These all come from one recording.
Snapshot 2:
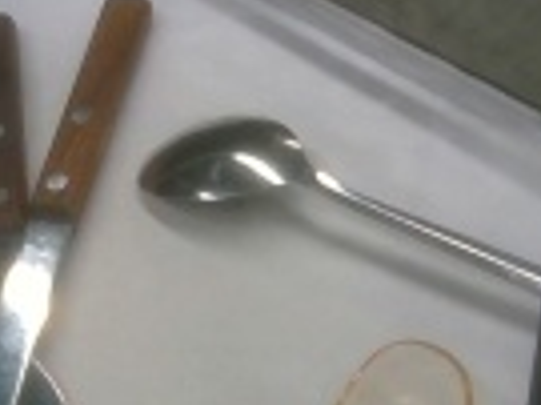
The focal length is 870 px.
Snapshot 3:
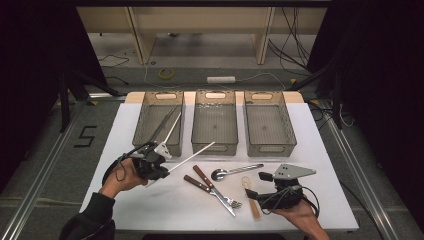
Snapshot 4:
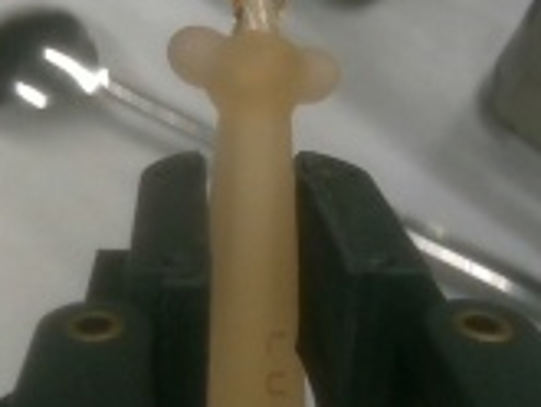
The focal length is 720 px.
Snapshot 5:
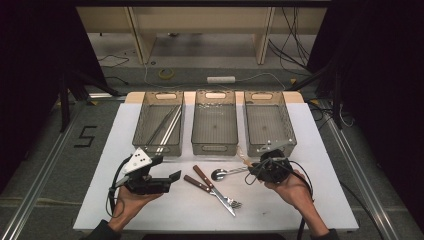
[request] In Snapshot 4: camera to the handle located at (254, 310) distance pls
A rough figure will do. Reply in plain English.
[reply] The handle located at (254, 310) has a depth from the camera of 8 cm.
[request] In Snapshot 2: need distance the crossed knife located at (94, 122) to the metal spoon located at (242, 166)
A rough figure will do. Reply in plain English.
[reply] The direct distance between the crossed knife located at (94, 122) and the metal spoon located at (242, 166) works out to 5 cm.
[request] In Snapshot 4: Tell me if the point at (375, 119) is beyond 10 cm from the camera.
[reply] Yes.
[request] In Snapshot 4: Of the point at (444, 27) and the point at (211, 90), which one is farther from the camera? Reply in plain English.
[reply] Of the point at (211, 90) and the point at (444, 27), the more remote from the camera is the point at (444, 27).
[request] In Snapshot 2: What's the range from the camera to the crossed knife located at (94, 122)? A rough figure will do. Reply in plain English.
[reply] The camera sees the crossed knife located at (94, 122) at a depth of 25 cm.
